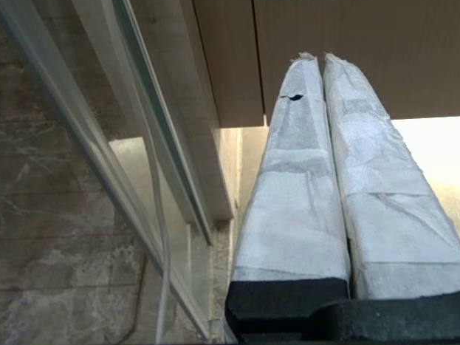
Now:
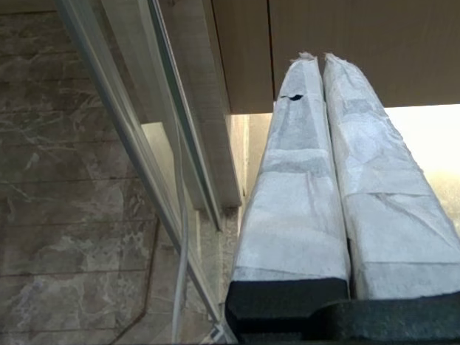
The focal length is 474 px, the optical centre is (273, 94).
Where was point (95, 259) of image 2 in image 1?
[85, 274]
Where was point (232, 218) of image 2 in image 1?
[224, 231]
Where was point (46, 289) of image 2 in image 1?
[34, 305]
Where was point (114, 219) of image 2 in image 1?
[104, 232]
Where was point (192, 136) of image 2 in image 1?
[177, 153]
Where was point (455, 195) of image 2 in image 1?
[451, 207]
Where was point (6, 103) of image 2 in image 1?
out of view
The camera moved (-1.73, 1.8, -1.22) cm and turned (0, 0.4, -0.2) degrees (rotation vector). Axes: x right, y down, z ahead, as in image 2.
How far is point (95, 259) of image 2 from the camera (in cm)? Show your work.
Same point in image 1: (85, 274)
Lens distortion: small
Corrected for the turn = (85, 274) rotated by (0, -0.4, 0.2) degrees = (81, 274)
Parallax in y = 274 − 259 = 15 px
Pixels from centre = 274 − 94 = 180 px
Depth = (focal length × move down − pixels from centre × move ahead) / parallax = (474 × 1.8 − 180 × (-1.22)) / 15 = (853.2 − (-219.6)) / 15 = 1072.8 / 15 = 71.5 cm
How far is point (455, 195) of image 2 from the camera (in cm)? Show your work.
Same point in image 1: (451, 207)
Lens distortion: small
Corrected for the turn = (451, 207) rotated by (0, -0.4, 0.2) degrees = (447, 207)
Parallax in y = 207 − 195 = 12 px
Pixels from centre = 207 − 94 = 113 px
Depth = (focal length × move down − pixels from centre × move ahead) / parallax = (474 × 1.8 − 113 × (-1.22)) / 12 = (853.2 − (-137.86)) / 12 = 991.06 / 12 = 82.6 cm
